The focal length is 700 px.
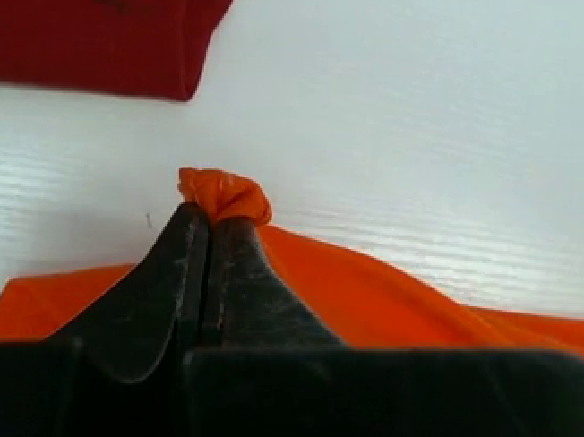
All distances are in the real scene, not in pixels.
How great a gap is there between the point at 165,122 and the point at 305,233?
7.7 centimetres

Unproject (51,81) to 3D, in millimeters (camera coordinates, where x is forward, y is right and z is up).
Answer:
(266, -95, 54)

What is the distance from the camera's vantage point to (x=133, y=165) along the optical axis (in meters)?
0.286

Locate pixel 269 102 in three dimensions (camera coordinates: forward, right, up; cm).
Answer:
(30.4, -1.0, 5.1)

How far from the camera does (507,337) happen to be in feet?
1.069

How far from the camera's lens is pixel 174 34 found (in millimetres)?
273

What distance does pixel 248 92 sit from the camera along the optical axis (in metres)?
0.301

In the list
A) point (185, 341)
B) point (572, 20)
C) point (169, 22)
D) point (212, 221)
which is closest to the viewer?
point (185, 341)

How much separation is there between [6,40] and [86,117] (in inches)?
1.74

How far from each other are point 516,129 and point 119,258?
19.6 cm

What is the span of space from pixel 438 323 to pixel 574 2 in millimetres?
177

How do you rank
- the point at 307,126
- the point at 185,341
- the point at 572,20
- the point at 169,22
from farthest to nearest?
the point at 572,20 > the point at 307,126 > the point at 169,22 > the point at 185,341

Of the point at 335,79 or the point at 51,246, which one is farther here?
the point at 335,79

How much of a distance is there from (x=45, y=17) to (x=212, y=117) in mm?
79

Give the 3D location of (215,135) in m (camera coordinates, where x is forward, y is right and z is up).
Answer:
(0.297, -0.033, 0.036)

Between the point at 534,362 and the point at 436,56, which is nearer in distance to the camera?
the point at 534,362

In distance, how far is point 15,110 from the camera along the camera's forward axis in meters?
0.272

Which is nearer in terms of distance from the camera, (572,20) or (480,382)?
(480,382)

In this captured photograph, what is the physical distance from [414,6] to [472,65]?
40 mm

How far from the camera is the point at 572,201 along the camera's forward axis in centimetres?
34.9

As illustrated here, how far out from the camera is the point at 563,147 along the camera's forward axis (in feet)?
1.143

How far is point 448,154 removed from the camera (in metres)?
0.330

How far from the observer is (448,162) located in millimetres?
329
